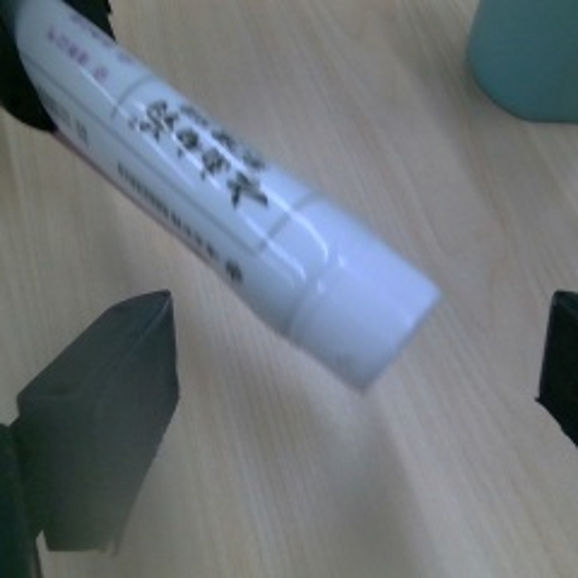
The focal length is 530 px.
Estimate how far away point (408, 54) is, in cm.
23.8
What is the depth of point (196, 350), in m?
0.172
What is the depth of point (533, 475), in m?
0.164
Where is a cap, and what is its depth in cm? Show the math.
Pixel: (364, 316)
Edges: (322, 361), (398, 259)
Size in the image = √((398 - 322)² + (361 - 259)²) = 127 px
Actual size ≈ 2.5 cm
Distance from the camera = focal length × actual size / size in the image = 530 × 2.5 / 127 = 10.4 cm
